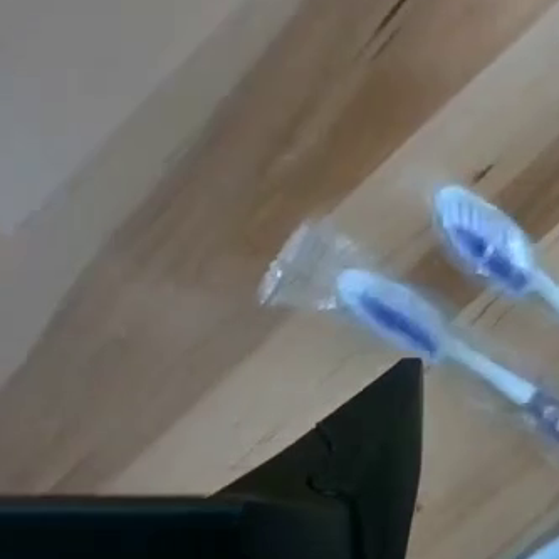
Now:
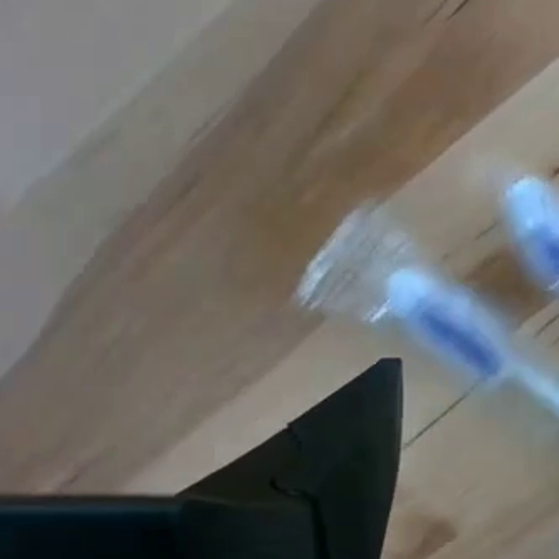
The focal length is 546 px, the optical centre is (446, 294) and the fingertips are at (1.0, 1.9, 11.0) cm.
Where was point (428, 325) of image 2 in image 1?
[376, 315]
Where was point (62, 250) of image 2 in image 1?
[55, 269]
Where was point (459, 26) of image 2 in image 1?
[385, 60]
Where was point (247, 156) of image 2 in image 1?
[211, 180]
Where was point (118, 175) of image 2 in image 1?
[102, 201]
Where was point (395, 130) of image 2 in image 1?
[338, 150]
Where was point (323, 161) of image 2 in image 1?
[276, 181]
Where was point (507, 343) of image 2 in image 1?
[445, 327]
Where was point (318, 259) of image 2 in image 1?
[276, 264]
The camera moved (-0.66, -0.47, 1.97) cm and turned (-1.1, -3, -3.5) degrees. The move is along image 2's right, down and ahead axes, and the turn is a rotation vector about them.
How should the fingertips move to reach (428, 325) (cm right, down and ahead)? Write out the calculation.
Match in image 1: (376, 315)
Lens distortion: small
Without the rotation = (376, 315) rotated by (1.1, 3, 3.5) degrees = (404, 301)
Shift in x = 404 - 428 = -24 px
Pixels from centre = 404 - 446 = -42 px
Depth = (focal length * move right - pixels from centre * move ahead) / shift = (546 * (-0.66) - (-42) * 1.97) / (-24) = (-360.36 - (-82.74)) / (-24) = -277.62 / (-24) = 11.6 cm
Right of the camera = (x - centre x) * depth / focal length = (428 - 446) * 11.6 / 546 = -0.4 cm
Down from the camera = (y - centre y) * depth / focal length = (325 - 294) * 11.6 / 546 = 0.7 cm
From the fingertips = (right, down, depth) - fingertips = (-0.4, 0.7, 11.6) - (1.0, 1.9, 11.0) = (-1.4, -1.2, 0.6) cm
Between the fingers? maybe
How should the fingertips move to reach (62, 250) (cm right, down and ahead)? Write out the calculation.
Match in image 1: (55, 269)
Lens distortion: small
Without the rotation = (55, 269) rotated by (1.1, 3, 3.5) degrees = (99, 237)
Shift in x = 99 - 62 = 37 px
Pixels from centre = 99 - 446 = -347 px
Depth = (focal length * move right - pixels from centre * move ahead) / shift = (546 * (-0.66) - (-347) * 1.97) / 37 = (-360.36 - (-683.59)) / 37 = 323.23 / 37 = 8.7 cm
Right of the camera = (x - centre x) * depth / focal length = (62 - 446) * 8.7 / 546 = -6.1 cm
Down from the camera = (y - centre y) * depth / focal length = (250 - 294) * 8.7 / 546 = -0.7 cm
From the fingertips = (right, down, depth) - fingertips = (-6.1, -0.7, 8.7) - (1.0, 1.9, 11.0) = (-7.1, -2.6, -2.3) cm
Between the fingers? no
